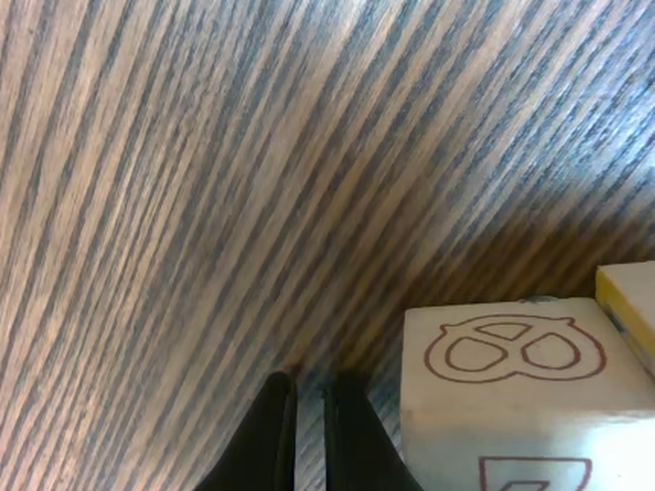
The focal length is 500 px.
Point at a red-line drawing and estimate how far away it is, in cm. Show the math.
Pixel: (533, 330)
Edges: (427, 349), (602, 346)
Size in pixels = √((602 − 427)² + (349 − 346)²) = 175 px
True size ≈ 2.3 cm
Depth = focal length × true size / size in pixels = 500 × 2.3 / 175 = 6.6 cm
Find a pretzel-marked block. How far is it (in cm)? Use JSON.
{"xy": [539, 417], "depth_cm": 5.7}
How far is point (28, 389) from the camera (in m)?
0.117
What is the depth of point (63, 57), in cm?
8.6
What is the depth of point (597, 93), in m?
0.069
